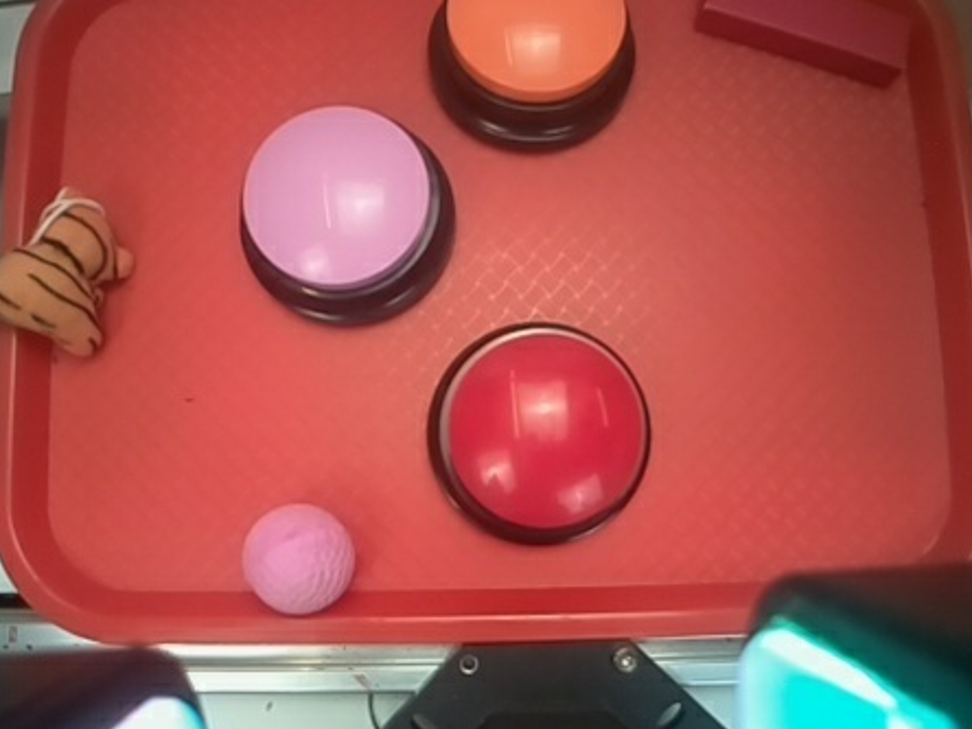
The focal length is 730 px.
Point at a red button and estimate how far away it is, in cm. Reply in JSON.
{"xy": [541, 427], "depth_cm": 25.9}
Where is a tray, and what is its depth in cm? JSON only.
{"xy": [806, 331], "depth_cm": 30.0}
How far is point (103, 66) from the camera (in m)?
0.302
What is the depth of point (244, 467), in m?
0.291
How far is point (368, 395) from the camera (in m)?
0.294
